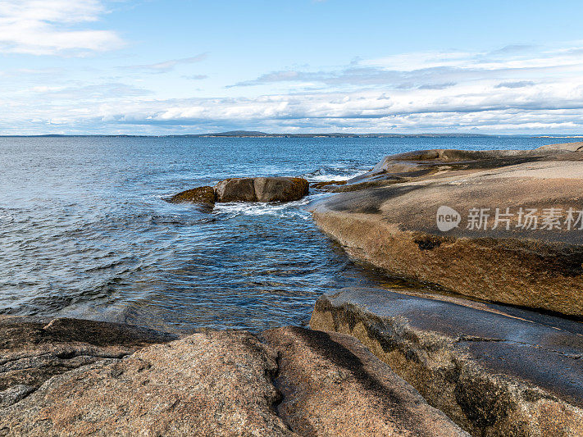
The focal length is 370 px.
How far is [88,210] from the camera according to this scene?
20.6 meters

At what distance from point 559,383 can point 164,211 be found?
1921 centimetres

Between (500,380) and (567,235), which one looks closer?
(500,380)

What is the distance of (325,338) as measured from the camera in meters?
5.33

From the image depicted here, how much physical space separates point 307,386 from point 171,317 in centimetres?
529

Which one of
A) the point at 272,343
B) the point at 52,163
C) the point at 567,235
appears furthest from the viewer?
the point at 52,163

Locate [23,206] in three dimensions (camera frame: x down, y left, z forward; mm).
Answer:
(-714, 15634, 21602)

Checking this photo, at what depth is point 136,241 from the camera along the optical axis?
14.9 m

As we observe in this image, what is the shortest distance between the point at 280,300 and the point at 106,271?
5.80m

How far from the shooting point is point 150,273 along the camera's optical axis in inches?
446

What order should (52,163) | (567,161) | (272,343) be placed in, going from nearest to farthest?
(272,343), (567,161), (52,163)

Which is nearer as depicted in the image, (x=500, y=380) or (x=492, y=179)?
(x=500, y=380)

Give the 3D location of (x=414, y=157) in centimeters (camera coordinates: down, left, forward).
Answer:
(-462, -923, 2794)

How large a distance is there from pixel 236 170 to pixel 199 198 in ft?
74.3

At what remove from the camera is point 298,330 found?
5535 mm

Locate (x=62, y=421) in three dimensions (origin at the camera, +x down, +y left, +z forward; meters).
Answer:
(1.83, 2.06, 3.34)

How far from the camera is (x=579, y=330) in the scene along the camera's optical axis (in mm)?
5981

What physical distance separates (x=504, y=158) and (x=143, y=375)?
23.9 meters

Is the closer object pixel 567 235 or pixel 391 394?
pixel 391 394

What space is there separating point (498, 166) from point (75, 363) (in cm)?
1926

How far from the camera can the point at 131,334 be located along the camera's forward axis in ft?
19.9

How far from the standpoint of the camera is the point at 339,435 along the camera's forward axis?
3.29 m

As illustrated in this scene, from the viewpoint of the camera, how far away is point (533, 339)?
4980mm
